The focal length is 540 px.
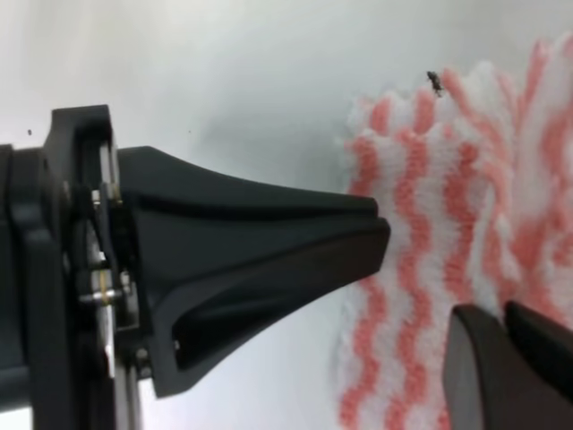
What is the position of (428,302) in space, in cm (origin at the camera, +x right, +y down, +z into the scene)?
(4.0, 1.9, 14.4)

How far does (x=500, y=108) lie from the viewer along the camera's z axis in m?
0.137

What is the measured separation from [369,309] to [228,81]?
92 mm

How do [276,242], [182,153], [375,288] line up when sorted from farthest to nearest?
[182,153]
[375,288]
[276,242]

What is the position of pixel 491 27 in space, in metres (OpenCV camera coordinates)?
(0.060, -0.057, 0.153)

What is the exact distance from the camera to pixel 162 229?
120 mm

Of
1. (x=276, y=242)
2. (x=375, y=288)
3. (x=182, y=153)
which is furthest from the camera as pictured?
(x=182, y=153)

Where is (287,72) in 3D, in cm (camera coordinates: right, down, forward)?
(0.4, -5.3, 18.1)

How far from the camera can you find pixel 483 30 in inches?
6.05

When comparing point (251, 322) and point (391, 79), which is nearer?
point (251, 322)

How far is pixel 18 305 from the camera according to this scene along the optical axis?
0.322 ft

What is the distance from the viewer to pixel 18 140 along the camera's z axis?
24.3cm

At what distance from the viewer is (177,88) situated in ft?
0.661

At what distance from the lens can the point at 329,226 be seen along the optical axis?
13.5 cm

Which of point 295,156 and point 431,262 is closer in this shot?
point 431,262

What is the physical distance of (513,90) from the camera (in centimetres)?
13.7

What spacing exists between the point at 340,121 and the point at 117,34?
0.099 m

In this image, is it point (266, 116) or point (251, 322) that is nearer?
point (251, 322)

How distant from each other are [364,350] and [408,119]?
0.070 meters

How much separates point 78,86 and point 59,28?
2.6cm

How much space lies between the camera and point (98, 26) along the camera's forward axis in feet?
0.709

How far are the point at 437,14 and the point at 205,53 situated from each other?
0.080 metres
